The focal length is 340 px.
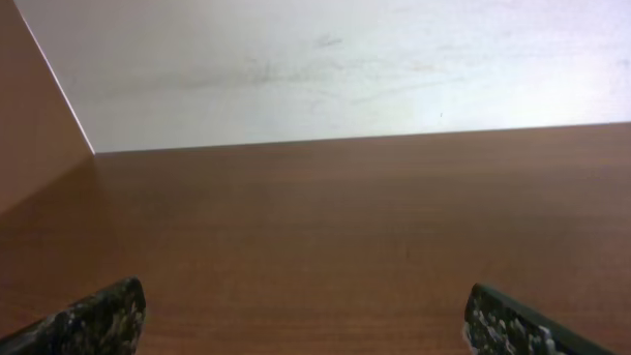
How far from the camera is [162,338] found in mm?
289

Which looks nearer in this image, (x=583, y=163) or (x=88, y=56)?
(x=583, y=163)

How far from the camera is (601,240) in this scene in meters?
0.34

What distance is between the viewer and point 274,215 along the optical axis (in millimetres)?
435

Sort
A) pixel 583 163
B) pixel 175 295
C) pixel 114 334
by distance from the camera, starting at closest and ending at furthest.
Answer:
1. pixel 114 334
2. pixel 175 295
3. pixel 583 163

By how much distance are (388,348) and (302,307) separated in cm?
8.2

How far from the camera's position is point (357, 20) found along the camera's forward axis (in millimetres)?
529

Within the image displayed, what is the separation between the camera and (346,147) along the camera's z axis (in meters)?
0.59

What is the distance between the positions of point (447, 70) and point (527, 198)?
0.820ft

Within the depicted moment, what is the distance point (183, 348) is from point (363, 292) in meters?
0.16

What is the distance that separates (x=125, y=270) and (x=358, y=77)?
445mm

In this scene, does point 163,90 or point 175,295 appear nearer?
point 175,295

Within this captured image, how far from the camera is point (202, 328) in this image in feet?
0.97

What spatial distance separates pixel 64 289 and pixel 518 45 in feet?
2.27

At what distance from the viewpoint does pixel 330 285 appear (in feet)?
1.06

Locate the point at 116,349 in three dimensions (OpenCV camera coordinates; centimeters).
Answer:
(-4.9, 4.3, 8.2)

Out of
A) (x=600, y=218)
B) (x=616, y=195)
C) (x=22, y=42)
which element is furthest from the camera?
(x=22, y=42)

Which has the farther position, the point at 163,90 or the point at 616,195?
the point at 163,90

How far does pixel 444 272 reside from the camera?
0.32m

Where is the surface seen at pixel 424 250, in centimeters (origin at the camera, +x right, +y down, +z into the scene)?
(11.4, 7.7, 35.0)

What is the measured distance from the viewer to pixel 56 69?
62.1 cm

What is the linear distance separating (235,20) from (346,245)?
410 millimetres

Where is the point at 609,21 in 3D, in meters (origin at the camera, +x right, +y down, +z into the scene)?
(0.432, -0.229, 0.495)
